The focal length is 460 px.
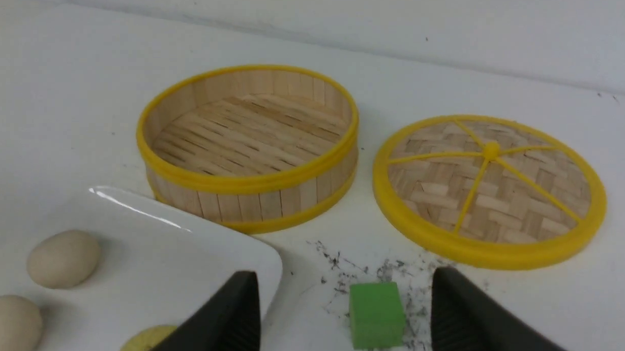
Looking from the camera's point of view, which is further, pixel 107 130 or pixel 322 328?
pixel 107 130

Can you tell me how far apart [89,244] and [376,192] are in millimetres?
267

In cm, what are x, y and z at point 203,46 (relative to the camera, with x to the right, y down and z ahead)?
(-18.4, -21.7, 79.1)

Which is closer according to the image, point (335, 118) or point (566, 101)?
point (335, 118)

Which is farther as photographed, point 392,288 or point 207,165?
point 207,165

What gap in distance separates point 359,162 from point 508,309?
229mm

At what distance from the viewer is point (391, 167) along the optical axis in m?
0.486

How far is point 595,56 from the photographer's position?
618mm

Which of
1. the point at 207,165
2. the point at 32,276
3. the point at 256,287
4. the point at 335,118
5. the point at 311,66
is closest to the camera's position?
the point at 256,287

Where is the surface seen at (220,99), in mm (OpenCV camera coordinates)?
(-115, -96, 586)

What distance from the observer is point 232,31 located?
845 mm

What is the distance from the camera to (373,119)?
1.963 feet

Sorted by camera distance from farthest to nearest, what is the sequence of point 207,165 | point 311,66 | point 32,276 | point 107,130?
point 311,66, point 107,130, point 207,165, point 32,276

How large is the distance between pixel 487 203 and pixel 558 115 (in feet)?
0.826

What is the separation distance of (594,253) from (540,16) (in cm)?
35.8

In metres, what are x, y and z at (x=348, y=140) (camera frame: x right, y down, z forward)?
(0.035, -0.034, 0.449)

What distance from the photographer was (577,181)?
45.2 centimetres

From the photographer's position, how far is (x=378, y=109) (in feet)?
2.022

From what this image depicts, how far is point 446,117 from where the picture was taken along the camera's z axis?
1.837 feet

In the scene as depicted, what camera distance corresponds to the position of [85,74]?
0.712 m

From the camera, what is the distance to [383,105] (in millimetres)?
626

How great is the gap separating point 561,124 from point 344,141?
313 mm

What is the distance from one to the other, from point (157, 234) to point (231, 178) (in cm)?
9.7
